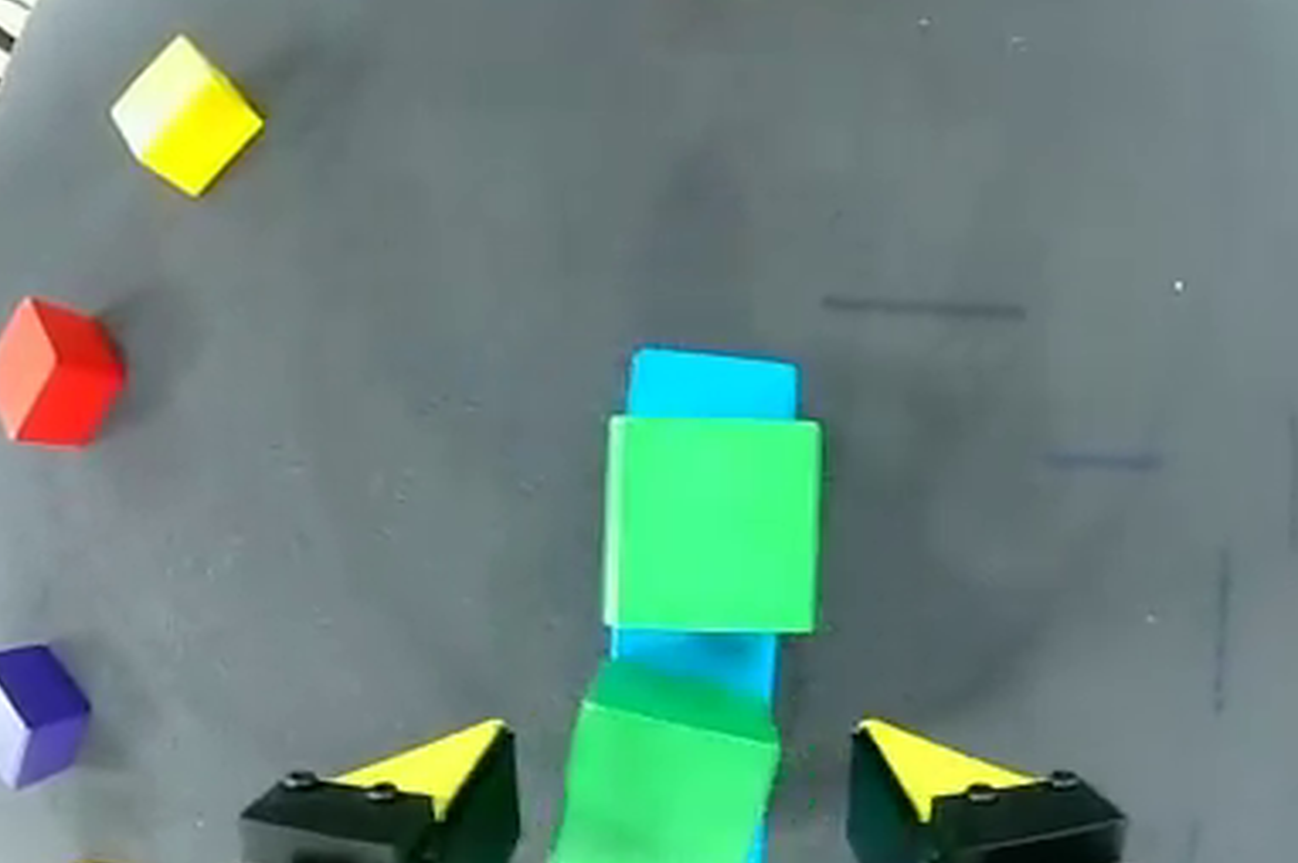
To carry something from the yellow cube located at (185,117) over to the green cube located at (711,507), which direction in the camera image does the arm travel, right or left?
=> Right
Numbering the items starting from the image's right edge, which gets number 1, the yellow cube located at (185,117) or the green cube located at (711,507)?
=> The green cube
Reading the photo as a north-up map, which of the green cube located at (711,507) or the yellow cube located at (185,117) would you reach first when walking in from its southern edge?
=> The green cube
